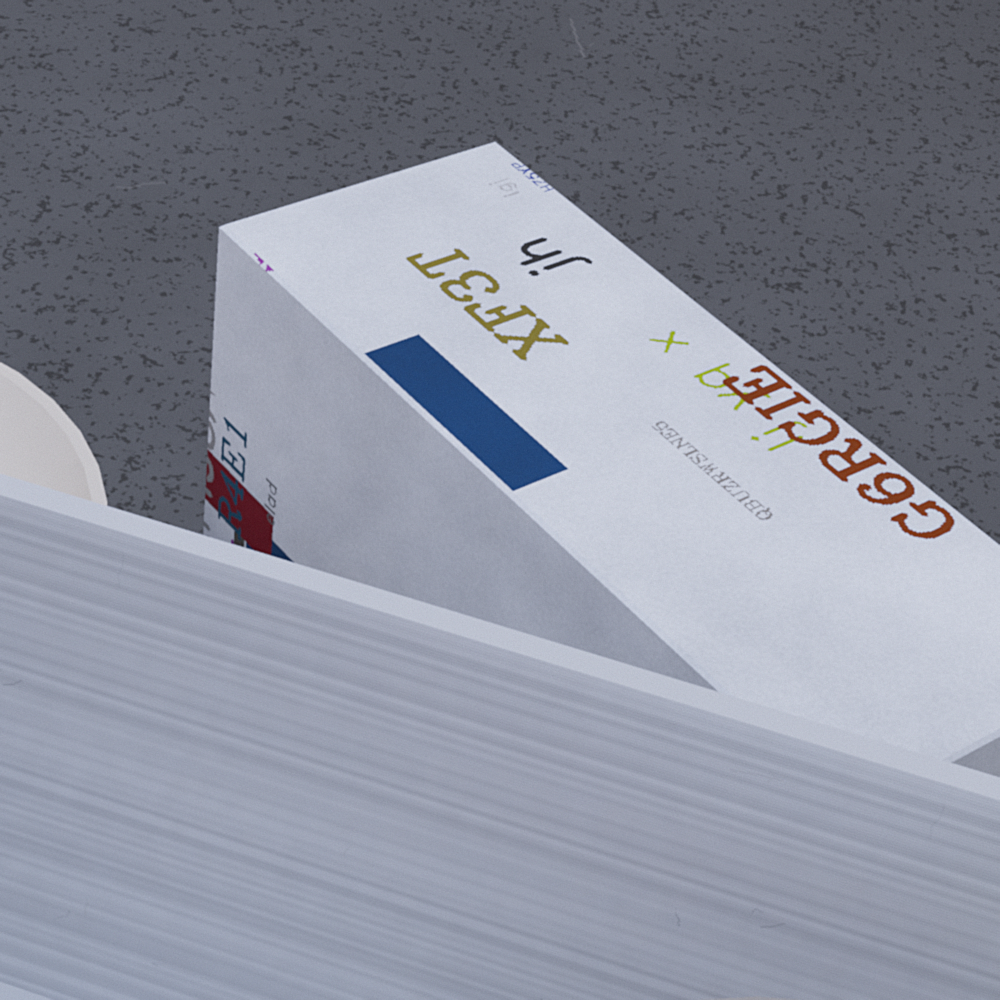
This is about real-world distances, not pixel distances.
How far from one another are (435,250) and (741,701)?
14.3 cm

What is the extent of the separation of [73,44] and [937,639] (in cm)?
39.8

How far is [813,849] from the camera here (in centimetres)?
36.8

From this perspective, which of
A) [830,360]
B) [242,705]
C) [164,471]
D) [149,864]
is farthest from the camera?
[830,360]

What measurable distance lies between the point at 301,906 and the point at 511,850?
44 mm

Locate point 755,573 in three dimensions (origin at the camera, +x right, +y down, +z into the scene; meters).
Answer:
(0.042, 0.012, 0.410)

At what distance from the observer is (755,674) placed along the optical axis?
15.41 inches

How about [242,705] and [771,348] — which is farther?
[771,348]

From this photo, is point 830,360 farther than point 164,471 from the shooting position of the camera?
Yes

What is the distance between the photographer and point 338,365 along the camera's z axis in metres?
0.452

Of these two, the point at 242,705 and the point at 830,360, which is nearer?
the point at 242,705

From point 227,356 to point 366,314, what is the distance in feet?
0.143

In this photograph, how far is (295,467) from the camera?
1.567 feet

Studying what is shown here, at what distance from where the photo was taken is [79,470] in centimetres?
51.5

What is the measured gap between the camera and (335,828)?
39.8 cm

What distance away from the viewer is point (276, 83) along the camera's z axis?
71.0 centimetres

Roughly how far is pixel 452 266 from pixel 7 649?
12.1 centimetres

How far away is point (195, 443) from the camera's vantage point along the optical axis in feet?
1.907

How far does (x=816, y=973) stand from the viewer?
15.12 inches

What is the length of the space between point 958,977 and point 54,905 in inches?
6.25

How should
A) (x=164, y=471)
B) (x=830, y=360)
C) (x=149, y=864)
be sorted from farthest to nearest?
(x=830, y=360)
(x=164, y=471)
(x=149, y=864)

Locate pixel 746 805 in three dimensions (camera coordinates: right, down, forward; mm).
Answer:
(37, 45, 367)

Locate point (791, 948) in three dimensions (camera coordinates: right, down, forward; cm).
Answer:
(4.5, 6.9, 38.2)
